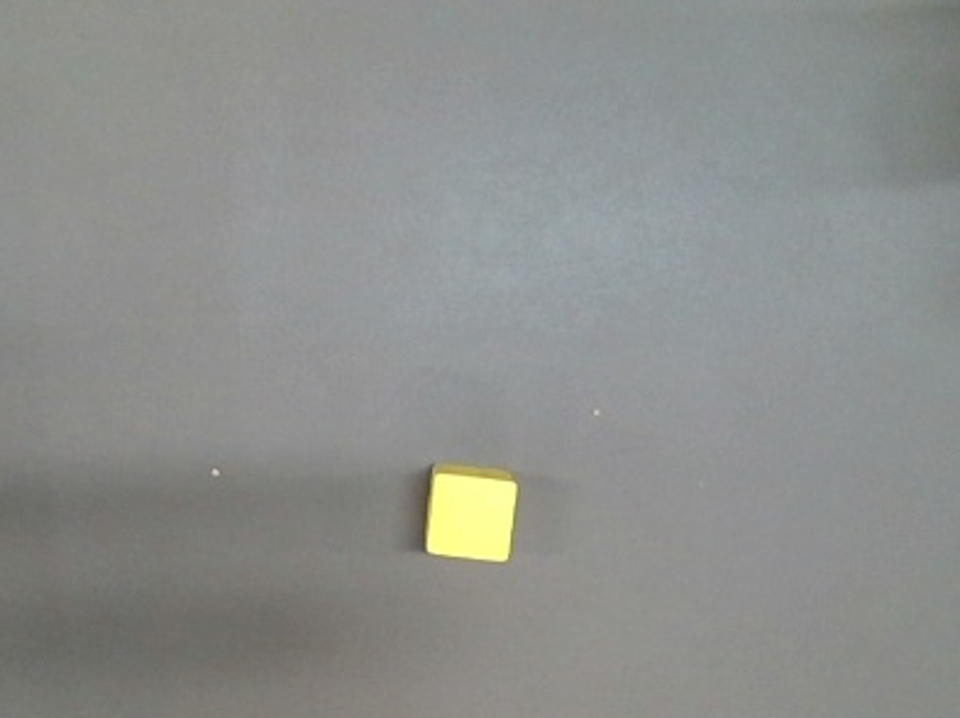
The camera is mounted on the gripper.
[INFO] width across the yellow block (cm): 5.2
